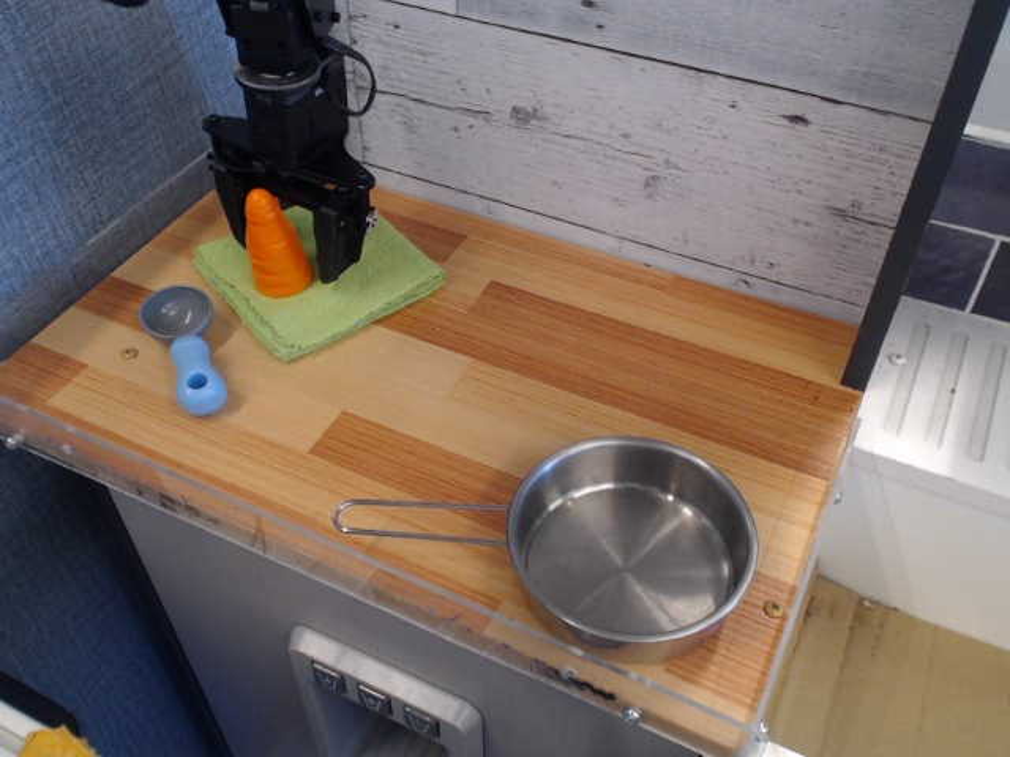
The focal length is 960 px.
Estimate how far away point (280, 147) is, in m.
0.463
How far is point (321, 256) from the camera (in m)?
0.496
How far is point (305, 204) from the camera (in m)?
0.490
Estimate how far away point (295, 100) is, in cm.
44.6
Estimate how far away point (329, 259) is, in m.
0.494
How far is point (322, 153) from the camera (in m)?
0.479
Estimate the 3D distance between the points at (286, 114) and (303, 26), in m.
0.040
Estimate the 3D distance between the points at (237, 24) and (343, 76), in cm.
6.4
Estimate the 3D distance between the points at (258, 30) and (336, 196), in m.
0.085
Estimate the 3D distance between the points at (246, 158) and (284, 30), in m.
0.097
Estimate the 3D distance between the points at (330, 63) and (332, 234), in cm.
8.1
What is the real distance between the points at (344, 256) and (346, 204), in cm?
4.2
